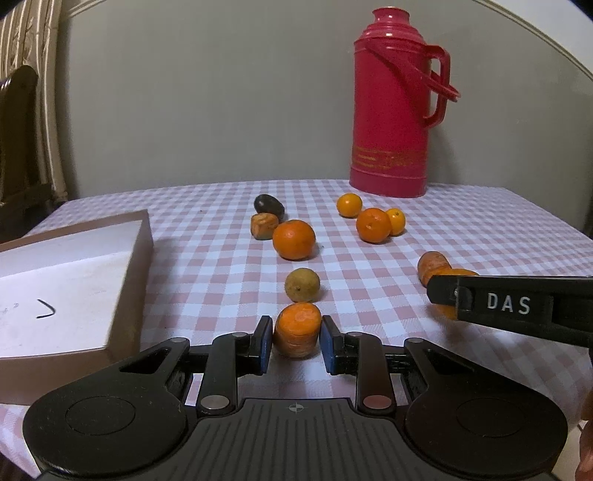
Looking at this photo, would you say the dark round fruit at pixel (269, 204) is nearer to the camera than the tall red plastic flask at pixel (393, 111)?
Yes

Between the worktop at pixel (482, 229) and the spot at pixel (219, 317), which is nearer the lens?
The spot at pixel (219, 317) is nearer.

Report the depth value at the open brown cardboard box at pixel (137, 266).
Roughly 0.196 m.

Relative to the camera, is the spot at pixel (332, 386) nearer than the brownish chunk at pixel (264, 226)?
Yes

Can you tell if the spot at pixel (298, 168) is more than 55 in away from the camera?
No

